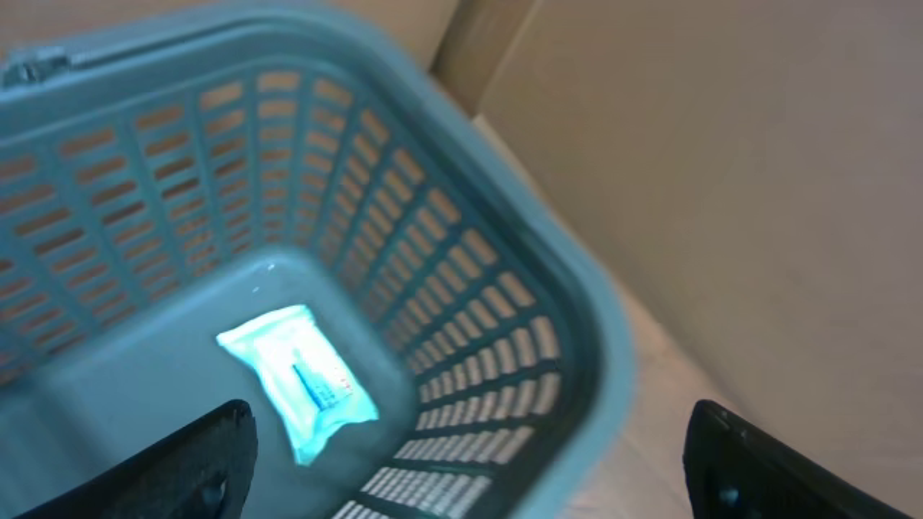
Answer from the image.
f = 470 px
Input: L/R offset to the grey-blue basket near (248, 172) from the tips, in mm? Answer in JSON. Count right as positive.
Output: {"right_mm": -162}
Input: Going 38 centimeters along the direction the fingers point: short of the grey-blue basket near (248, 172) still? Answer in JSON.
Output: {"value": false}
